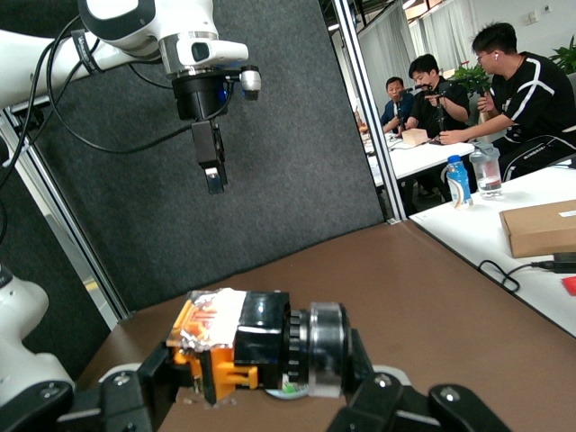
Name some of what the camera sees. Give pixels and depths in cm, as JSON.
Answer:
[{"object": "switch", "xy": [262, 342], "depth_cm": 12.6}]

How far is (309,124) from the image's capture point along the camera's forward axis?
1326 millimetres

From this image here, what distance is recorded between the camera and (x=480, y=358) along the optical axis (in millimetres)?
643

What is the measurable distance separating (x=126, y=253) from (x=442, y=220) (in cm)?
120.1

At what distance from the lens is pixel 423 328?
2.521 feet

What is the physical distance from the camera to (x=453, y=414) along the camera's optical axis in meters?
0.10

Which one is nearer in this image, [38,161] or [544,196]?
[544,196]

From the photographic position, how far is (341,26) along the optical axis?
3.810 ft

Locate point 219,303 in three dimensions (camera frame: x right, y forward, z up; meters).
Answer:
(-0.029, 0.142, -0.035)

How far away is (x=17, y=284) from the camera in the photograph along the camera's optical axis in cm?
67.4

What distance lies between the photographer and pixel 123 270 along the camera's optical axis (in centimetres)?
138.6

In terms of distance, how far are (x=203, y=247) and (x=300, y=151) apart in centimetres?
53.8

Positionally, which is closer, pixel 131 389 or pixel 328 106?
pixel 131 389

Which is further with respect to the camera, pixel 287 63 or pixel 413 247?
pixel 287 63

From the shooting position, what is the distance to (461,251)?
3.291 ft

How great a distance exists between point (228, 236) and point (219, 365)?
4.242ft

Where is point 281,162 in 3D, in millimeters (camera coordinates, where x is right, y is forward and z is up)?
(-34, 1350, 213)

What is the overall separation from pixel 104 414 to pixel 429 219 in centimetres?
130.9
